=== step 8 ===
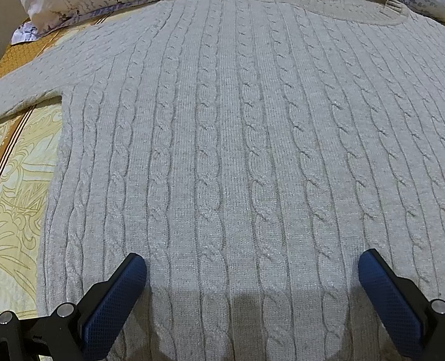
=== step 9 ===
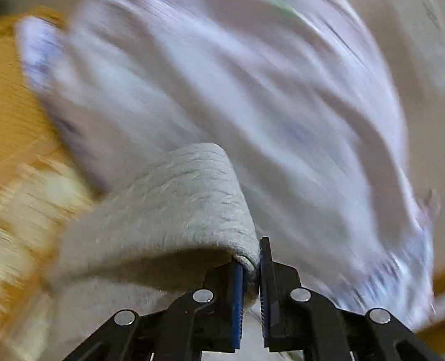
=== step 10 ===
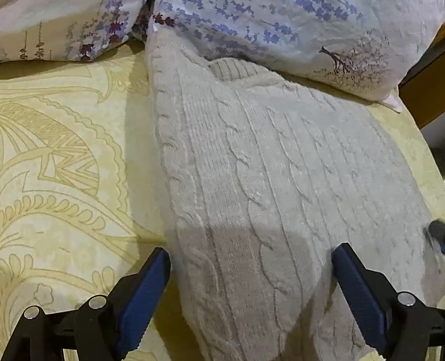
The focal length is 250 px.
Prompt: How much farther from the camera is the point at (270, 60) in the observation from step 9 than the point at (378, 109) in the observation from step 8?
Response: 5.9cm

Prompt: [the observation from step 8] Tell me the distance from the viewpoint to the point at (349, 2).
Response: 22.4cm

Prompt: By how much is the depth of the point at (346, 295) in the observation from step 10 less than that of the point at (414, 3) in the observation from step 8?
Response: 11.9cm

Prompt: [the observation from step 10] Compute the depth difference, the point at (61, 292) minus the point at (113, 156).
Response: -4.4cm

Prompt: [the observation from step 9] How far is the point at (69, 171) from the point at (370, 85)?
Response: 31.9cm

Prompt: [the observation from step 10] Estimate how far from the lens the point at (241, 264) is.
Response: 10.2cm

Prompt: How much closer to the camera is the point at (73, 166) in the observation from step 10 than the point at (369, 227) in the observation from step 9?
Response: 15.7cm

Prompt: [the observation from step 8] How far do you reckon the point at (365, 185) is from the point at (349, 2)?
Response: 25.5cm

